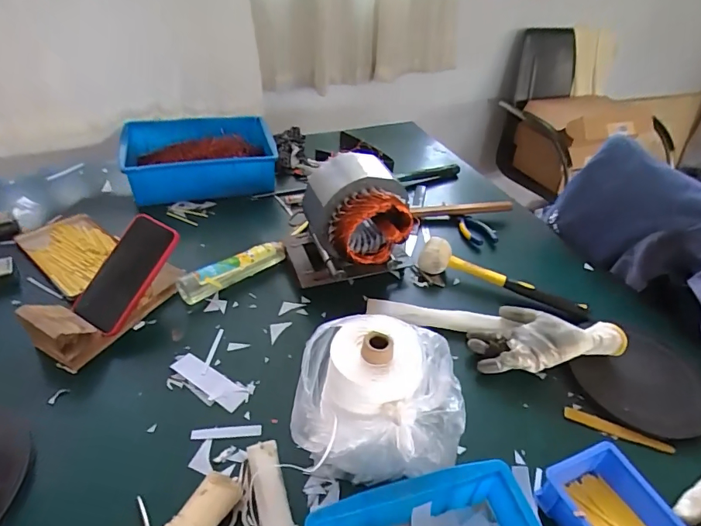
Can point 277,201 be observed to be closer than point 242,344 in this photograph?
No

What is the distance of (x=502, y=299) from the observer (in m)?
0.722

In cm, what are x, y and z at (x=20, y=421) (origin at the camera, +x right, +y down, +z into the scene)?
(-37.1, 17.9, 49.4)

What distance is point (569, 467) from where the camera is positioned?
1.527ft

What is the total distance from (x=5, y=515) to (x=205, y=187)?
55.0 cm

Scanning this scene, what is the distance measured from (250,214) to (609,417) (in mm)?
657

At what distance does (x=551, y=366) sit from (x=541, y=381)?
2.8 cm

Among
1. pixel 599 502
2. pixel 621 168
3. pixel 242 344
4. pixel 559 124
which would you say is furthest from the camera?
pixel 559 124

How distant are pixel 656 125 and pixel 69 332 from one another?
2.030m

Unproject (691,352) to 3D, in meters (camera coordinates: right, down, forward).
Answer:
(0.527, 0.139, 0.669)

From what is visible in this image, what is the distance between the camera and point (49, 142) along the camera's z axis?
0.817 m

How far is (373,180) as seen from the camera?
619mm

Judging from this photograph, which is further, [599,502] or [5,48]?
[5,48]

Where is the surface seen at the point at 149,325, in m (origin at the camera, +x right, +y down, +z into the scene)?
(-0.280, 0.088, 0.613)

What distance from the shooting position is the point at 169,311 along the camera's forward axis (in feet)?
2.094

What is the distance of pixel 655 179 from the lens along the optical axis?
2.524 feet

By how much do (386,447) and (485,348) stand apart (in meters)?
0.250

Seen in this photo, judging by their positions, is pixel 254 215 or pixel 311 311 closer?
pixel 311 311

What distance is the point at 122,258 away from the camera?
155.9 cm

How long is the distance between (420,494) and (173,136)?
0.765m

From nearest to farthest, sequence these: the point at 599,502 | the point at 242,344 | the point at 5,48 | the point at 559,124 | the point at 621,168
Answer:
the point at 599,502, the point at 242,344, the point at 5,48, the point at 621,168, the point at 559,124

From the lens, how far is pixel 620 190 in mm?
822

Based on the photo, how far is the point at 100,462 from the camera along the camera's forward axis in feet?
1.572
